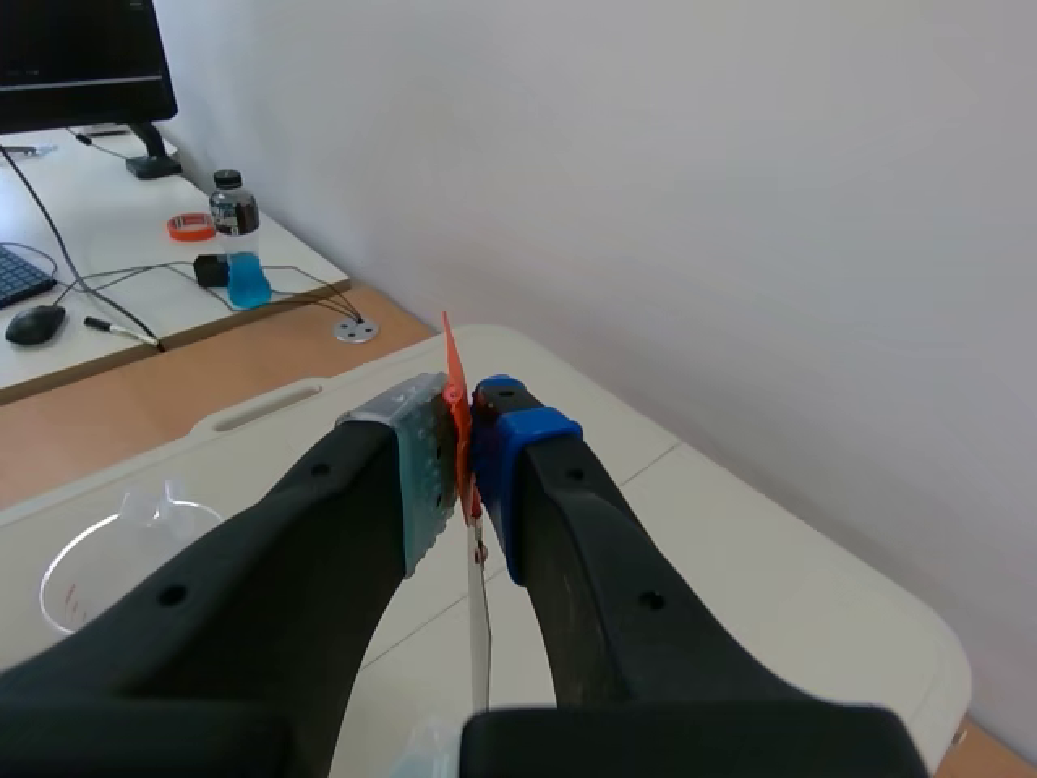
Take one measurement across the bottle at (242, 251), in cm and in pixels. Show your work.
Actual span ≈ 22.3 cm
Opposite edges: (225, 171), (255, 307)
Apparent span = √((255 − 225)² + (307 − 171)²) = 139 px
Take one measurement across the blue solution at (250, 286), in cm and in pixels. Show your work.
Actual span ≈ 8.9 cm
Opposite edges: (250, 253), (250, 307)
Apparent span = 307 − 253 = 54 px
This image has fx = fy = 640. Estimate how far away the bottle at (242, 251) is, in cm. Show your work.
Distance from the camera = focal length × actual span ÷ apparent span = 640 × 22.3 ÷ 139 = 102.7 cm
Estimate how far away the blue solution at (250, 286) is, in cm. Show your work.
Distance from the camera = focal length × actual span ÷ apparent span = 640 × 8.9 ÷ 54 = 105.5 cm
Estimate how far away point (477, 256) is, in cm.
92.5
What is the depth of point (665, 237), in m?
0.684
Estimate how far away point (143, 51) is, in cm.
118.9
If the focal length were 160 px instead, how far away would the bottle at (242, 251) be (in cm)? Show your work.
Distance from the camera = focal length × actual span ÷ apparent span = 160 × 22.3 ÷ 139 = 25.7 cm
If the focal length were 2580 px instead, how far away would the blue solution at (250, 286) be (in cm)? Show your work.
Distance from the camera = focal length × actual span ÷ apparent span = 2580 × 8.9 ÷ 54 = 425.2 cm
